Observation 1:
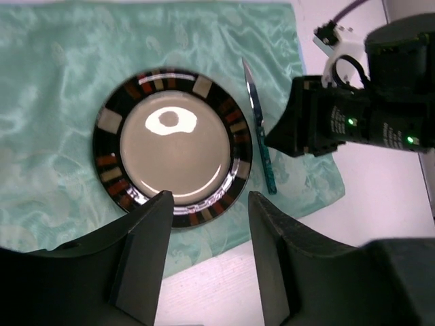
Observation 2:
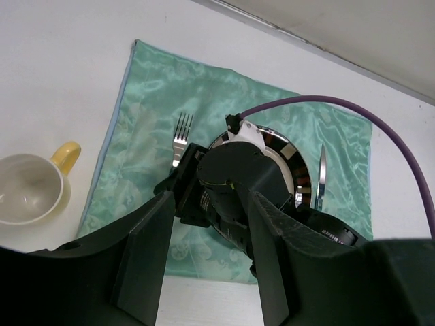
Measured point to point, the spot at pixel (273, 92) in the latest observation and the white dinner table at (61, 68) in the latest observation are 0.384 m apart.
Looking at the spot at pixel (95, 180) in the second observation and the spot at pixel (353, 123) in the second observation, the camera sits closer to the spot at pixel (95, 180) in the second observation.
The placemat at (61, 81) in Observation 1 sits 0.325 m from the camera.
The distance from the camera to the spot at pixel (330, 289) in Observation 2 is 0.047 m.
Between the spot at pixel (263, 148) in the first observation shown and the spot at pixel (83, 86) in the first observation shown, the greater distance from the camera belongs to the spot at pixel (263, 148) in the first observation shown.
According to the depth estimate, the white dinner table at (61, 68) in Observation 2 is 0.427 m from the camera.
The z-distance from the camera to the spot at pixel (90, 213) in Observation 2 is 0.390 m.
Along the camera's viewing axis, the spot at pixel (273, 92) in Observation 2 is 0.548 m out.
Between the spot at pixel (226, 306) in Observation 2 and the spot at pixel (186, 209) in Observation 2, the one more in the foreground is the spot at pixel (186, 209) in Observation 2.
